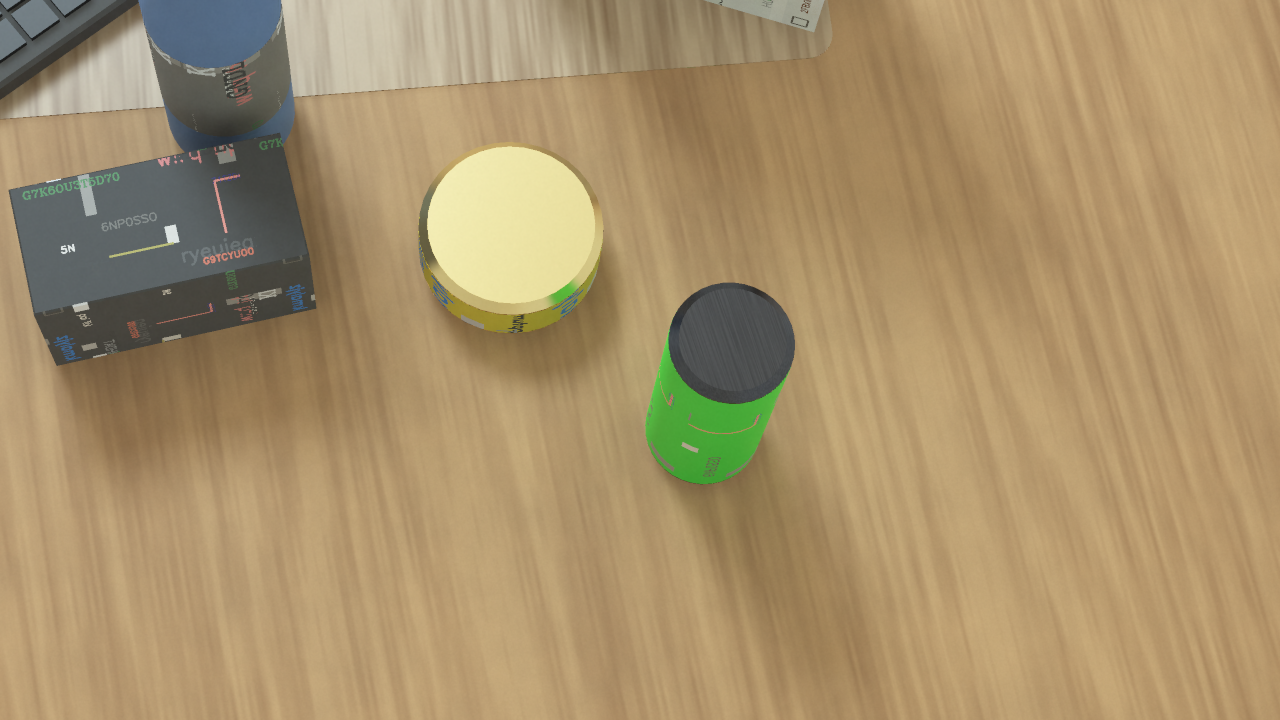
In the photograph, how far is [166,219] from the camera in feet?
3.73

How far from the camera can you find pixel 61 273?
112.7cm

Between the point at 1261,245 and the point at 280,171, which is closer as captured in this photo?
the point at 280,171

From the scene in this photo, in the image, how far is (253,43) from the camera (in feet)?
3.64

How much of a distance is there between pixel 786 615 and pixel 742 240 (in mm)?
182

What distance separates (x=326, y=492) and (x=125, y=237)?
14.8 centimetres

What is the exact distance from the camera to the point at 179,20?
108.3 centimetres

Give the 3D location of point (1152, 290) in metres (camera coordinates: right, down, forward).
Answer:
(0.245, -0.033, 1.240)

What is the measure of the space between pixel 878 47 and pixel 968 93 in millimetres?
49

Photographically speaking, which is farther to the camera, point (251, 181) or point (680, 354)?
point (251, 181)

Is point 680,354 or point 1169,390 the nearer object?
point 680,354

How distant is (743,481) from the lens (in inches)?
47.05

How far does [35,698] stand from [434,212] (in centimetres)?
28.0

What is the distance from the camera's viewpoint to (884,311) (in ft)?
4.02

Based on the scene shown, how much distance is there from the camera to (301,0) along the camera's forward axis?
1253 mm

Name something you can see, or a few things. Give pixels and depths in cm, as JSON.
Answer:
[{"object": "can", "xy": [510, 237], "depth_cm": 118.7}]

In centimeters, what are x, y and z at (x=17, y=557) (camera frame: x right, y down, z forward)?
(-27.8, 8.8, 115.9)

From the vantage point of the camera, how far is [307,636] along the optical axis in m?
1.16
